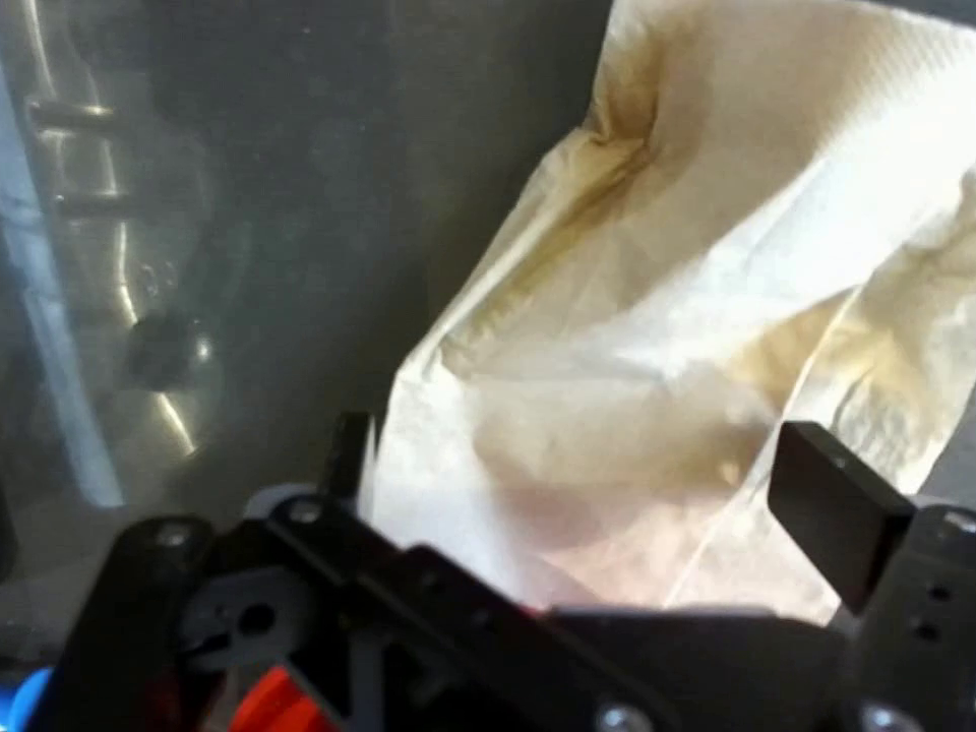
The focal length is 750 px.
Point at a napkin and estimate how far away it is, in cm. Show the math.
Pixel: (652, 336)
Edge pixels: (529, 181), (953, 429)
Apparent size = √((953 - 529)² + (429 - 181)²) = 491 px
Physical size ≈ 10.6 cm
Distance = focal length · physical size / apparent size = 750 · 10.6 / 491 = 16.2 cm
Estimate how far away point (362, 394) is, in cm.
21.1
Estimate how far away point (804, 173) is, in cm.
13.4
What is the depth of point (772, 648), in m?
0.090
